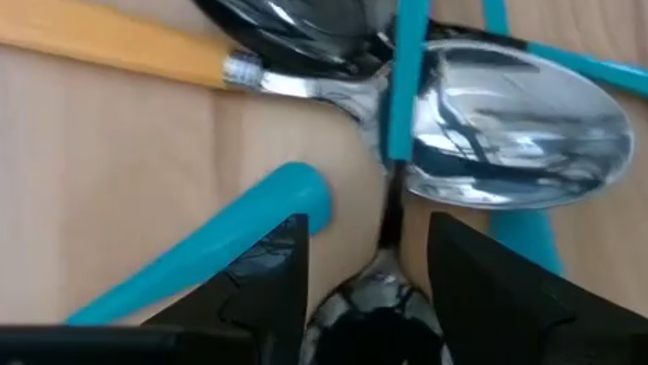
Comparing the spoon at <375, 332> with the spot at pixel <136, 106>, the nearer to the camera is the spoon at <375, 332>.
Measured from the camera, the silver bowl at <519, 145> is 9.8 centimeters away.
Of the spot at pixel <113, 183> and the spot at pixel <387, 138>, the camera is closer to the spot at pixel <387, 138>.
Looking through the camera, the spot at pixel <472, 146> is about 10.0 centimeters away.
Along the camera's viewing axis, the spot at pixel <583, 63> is 11.3 centimeters out.
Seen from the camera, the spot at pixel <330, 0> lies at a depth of 10.7 centimeters.
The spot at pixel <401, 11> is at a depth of 11.0 centimeters.
